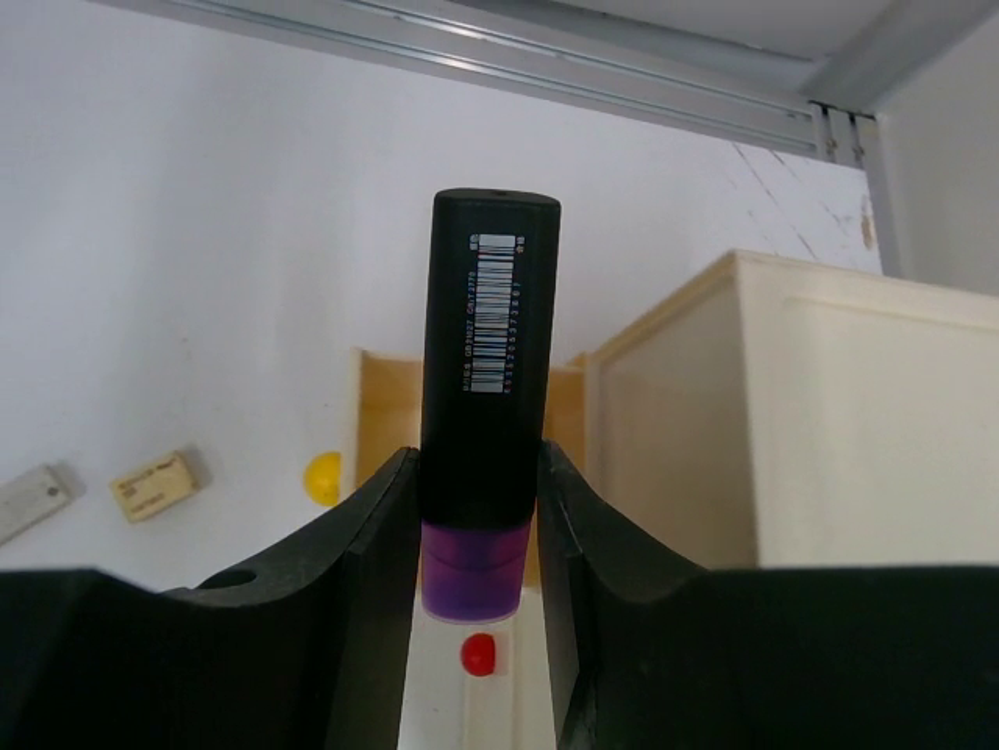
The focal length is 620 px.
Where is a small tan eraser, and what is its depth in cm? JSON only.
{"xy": [158, 485], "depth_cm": 29.2}
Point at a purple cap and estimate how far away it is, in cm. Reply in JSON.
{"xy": [473, 569], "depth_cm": 13.9}
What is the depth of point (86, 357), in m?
0.308
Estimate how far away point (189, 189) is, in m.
0.344
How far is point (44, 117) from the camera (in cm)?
33.2
